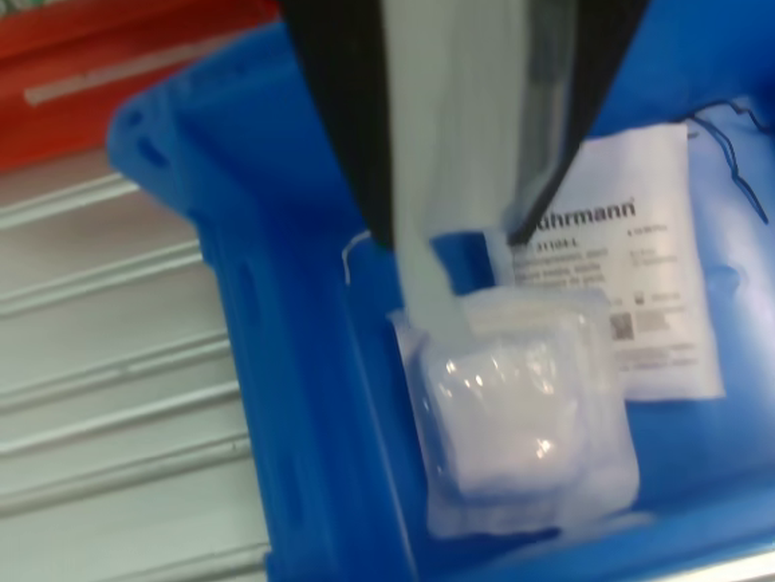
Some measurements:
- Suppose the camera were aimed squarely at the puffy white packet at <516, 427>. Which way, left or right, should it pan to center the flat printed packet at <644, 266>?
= right
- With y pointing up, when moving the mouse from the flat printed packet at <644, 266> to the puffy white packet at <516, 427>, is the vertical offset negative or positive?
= negative
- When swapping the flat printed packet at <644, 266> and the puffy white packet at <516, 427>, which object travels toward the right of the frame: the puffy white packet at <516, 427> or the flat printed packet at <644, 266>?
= the puffy white packet
